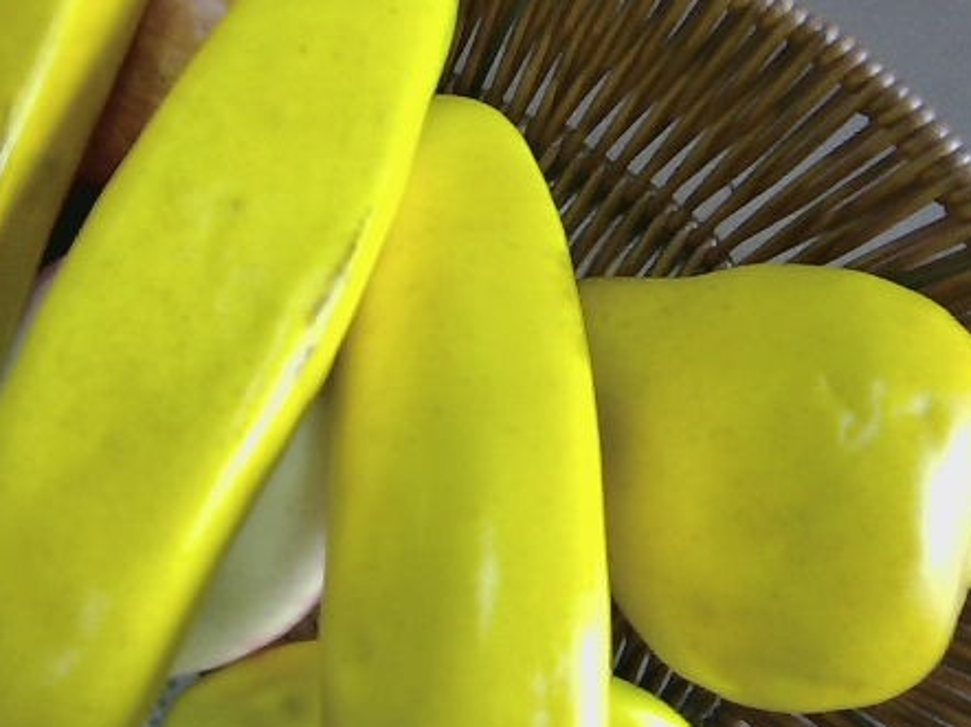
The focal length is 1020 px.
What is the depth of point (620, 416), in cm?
17.1
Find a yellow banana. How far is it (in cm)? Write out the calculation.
Position in the image: (185, 332)
Opposite edges: (43, 306), (286, 434)
Span in the image = √((286 − 43)² + (434 − 306)²) = 275 px
Physical span ≈ 3.3 cm
Depth = focal length × physical span / span in the image = 1020 × 3.3 / 275 = 12.2 cm
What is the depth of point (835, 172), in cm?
20.1
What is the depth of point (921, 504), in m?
0.151
